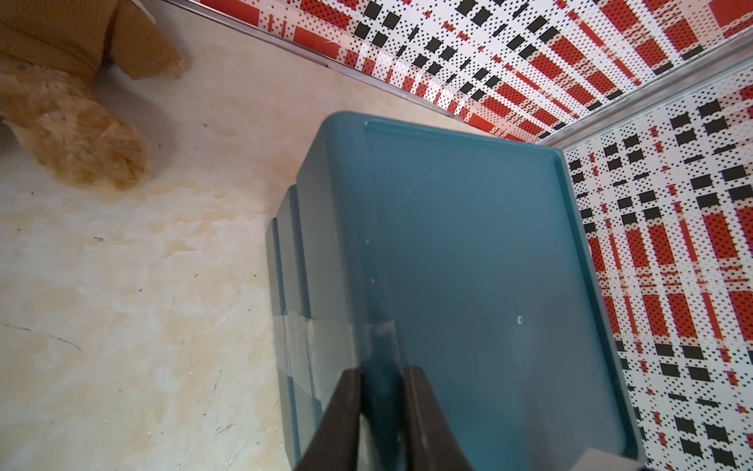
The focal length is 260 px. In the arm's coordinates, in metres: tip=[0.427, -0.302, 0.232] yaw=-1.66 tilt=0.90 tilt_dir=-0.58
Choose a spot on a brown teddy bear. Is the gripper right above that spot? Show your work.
Brown teddy bear: pixel (74, 146)
Where the gripper would land: (378, 381)
Offset right in the image ≈ -0.160 m
Offset up in the image ≈ 0.133 m
Image right, in the arm's axes = (cos(yaw), sin(yaw)) = (cos(-1.66), sin(-1.66)) = (-0.089, -0.996)
Image up, in the arm's axes = (-sin(yaw), cos(yaw)) = (0.996, -0.089)
Move = offset right × image right + offset up × image up = -0.160 × (-0.089, -0.996) + 0.133 × (0.996, -0.089) = (0.147, 0.148) m
Goal = tip + move = (0.427, -0.302) + (0.147, 0.148) = (0.574, -0.154) m
Length of the move = √(0.147² + 0.148²) = 0.209 m
Lined up (within 0.02 m)? 0.209 ≥ 0.02, so no
